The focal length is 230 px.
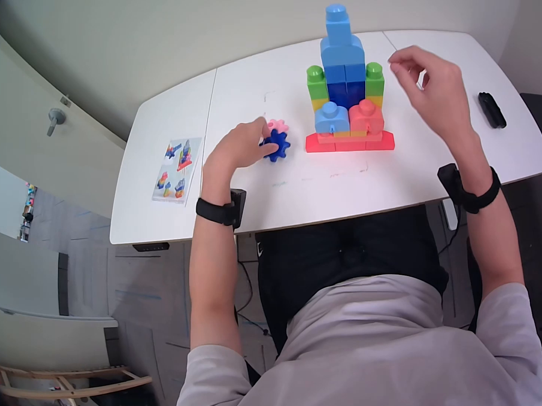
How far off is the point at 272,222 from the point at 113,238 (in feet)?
1.849

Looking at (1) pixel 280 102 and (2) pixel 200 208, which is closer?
(2) pixel 200 208

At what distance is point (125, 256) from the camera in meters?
1.563

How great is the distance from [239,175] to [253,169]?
36 millimetres

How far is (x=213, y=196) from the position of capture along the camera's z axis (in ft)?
1.158

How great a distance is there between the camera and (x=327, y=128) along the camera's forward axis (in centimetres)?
38.6

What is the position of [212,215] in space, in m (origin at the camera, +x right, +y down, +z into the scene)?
(-0.093, 0.020, 0.358)

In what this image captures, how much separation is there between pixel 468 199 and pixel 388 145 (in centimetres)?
22.9

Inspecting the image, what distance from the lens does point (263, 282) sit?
22.91 inches

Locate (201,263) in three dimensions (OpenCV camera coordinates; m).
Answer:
(-0.115, 0.099, 0.355)

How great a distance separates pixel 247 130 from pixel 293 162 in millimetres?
147

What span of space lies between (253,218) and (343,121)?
27.1 centimetres

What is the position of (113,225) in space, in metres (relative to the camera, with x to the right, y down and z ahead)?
(-0.543, 0.081, 0.650)

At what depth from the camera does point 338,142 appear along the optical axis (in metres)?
0.438

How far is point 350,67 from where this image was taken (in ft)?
0.931

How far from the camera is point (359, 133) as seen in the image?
1.326 ft

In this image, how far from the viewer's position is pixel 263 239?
0.572m

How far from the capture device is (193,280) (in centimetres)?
36.1

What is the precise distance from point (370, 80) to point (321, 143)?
171 mm
